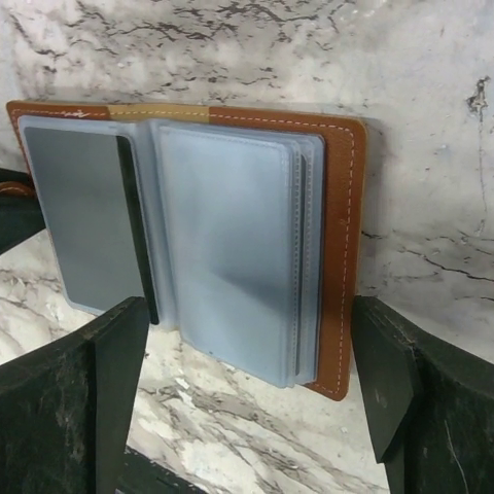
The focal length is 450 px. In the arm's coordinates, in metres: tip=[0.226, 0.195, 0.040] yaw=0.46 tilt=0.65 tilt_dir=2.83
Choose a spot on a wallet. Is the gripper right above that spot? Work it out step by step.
Wallet: pixel (201, 196)
Where the gripper would land: (261, 294)
Offset right in the image ≈ -0.024 m
Offset up in the image ≈ 0.031 m
Image right, in the arm's axes = (cos(yaw), sin(yaw)) = (cos(0.46), sin(0.46)) = (0.896, 0.444)
Image up, in the arm's axes = (-sin(yaw), cos(yaw)) = (-0.444, 0.896)
Move = offset right * image right + offset up * image up = -0.024 * (0.896, 0.444) + 0.031 * (-0.444, 0.896) = (-0.035, 0.017) m
Target = tip + move = (0.226, 0.195) + (-0.035, 0.017) = (0.191, 0.212) m
Distance to move = sqrt((-0.035)^2 + 0.017^2) = 0.039 m
Lined up (within 0.02 m)? 0.039 >= 0.02, so no
